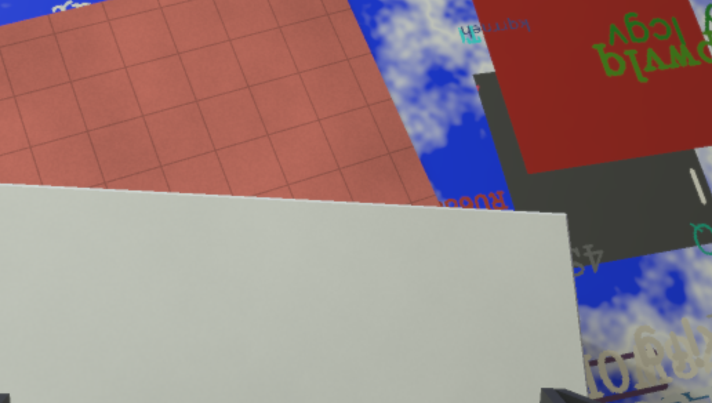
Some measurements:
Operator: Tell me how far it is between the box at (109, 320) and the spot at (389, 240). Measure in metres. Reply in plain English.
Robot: It's about 0.06 m.
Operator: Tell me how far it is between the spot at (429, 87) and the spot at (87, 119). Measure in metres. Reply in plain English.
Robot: It's about 0.11 m.
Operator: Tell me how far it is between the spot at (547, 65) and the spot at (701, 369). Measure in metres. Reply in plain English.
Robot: It's about 0.10 m.
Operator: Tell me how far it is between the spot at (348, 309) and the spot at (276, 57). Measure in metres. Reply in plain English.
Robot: It's about 0.11 m.
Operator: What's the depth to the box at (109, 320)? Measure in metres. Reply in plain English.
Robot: Close to 0.18 m.
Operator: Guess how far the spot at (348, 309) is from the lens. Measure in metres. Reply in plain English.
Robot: Maybe 0.19 m.
